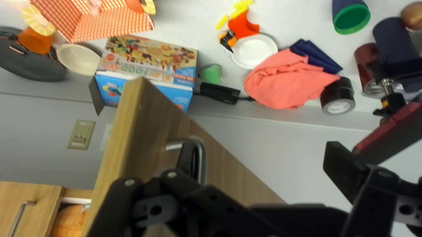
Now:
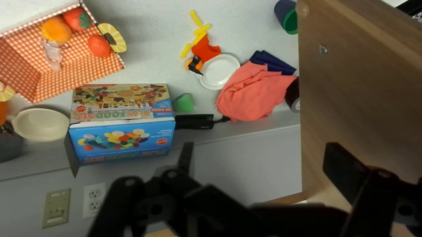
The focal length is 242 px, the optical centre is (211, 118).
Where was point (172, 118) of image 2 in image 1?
[190, 89]
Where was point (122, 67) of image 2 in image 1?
[151, 28]
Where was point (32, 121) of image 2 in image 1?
[73, 54]
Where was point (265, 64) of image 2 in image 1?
[306, 56]
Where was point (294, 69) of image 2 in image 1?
[339, 68]
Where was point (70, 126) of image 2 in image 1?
[96, 72]
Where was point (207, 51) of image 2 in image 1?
[244, 28]
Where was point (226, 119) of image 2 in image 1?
[251, 99]
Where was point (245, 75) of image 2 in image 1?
[281, 62]
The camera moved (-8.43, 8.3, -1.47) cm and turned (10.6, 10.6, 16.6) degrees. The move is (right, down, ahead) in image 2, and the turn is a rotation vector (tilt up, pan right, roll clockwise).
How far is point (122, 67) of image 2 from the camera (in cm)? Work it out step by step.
In image 1: (151, 28)
Lens distortion: small
With the camera's turn undone = (151, 28) rotated by (-10.6, -10.6, -16.6) degrees = (87, 99)
Shift in x = 87 - 122 = -35 px
Pixels from centre = 87 - 211 = -124 px
Depth = (focal length * move right - pixels from centre * move ahead) / shift = (242 * (-8.43) - (-124) * (-1.47)) / (-35) = (-2040.06 - 182.28) / (-35) = -2222.34 / (-35) = 63.5 cm
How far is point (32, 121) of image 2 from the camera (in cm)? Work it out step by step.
In image 1: (73, 54)
Lens distortion: small
With the camera's turn undone = (73, 54) rotated by (-10.6, -10.6, -16.6) degrees = (1, 148)
Shift in x = 1 - 32 = -31 px
Pixels from centre = 1 - 211 = -210 px
Depth = (focal length * move right - pixels from centre * move ahead) / shift = (242 * (-8.43) - (-210) * (-1.47)) / (-31) = (-2040.06 - 308.7) / (-31) = -2348.76 / (-31) = 75.8 cm
